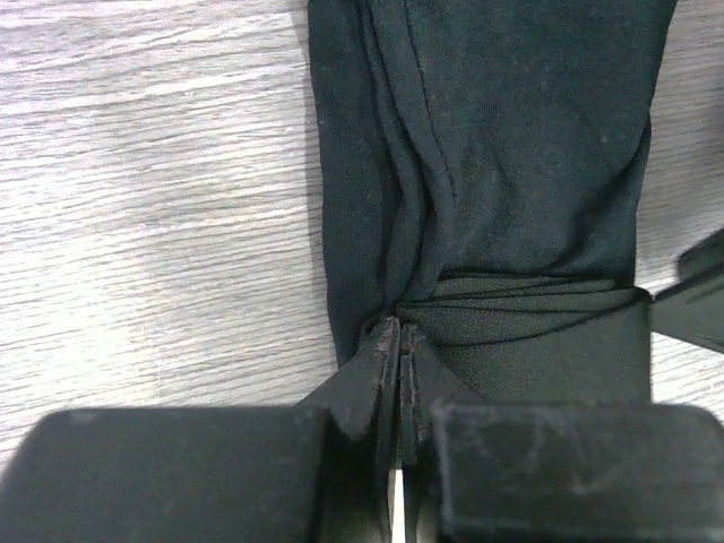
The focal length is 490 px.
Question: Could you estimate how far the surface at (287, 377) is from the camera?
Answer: Roughly 6.1 inches.

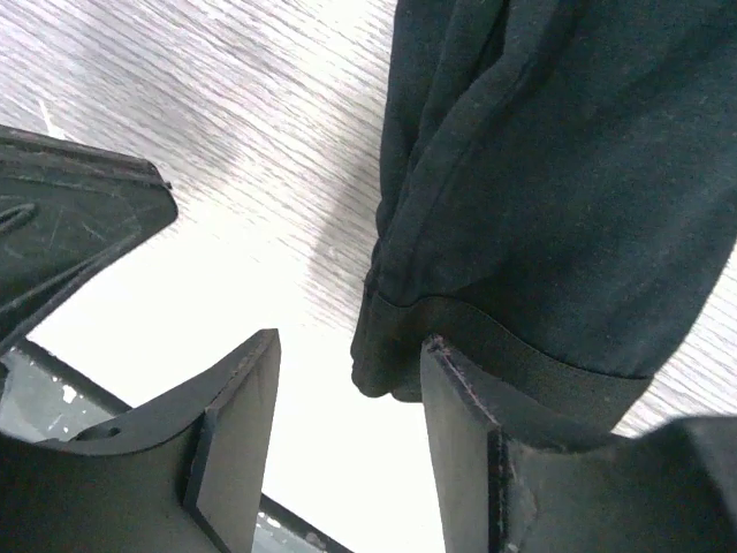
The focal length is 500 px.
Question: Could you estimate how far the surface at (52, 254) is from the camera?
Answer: Roughly 4.7 inches.

